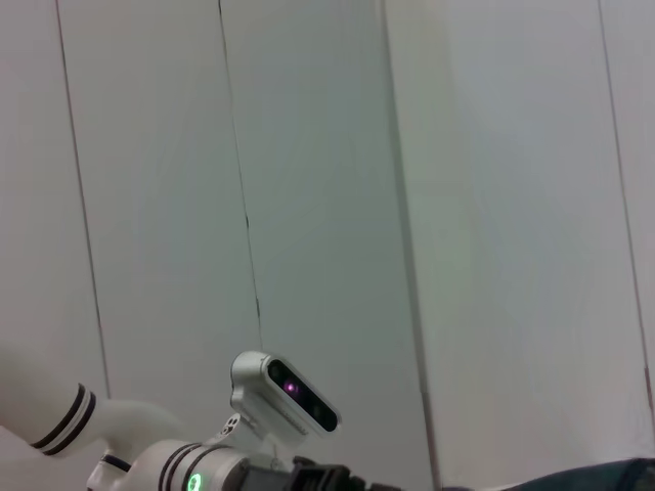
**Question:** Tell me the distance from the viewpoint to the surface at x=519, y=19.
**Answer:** Approx. 32.7 inches.

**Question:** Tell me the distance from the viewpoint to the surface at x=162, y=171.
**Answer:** Approx. 58.5 inches.

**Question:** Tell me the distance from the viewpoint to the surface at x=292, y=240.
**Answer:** Approx. 58.4 inches.

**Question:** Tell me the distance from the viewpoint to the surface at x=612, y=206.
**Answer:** Approx. 27.2 inches.

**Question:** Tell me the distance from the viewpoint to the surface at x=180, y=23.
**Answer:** Approx. 58.6 inches.

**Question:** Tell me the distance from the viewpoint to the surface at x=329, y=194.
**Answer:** Approx. 58.4 inches.

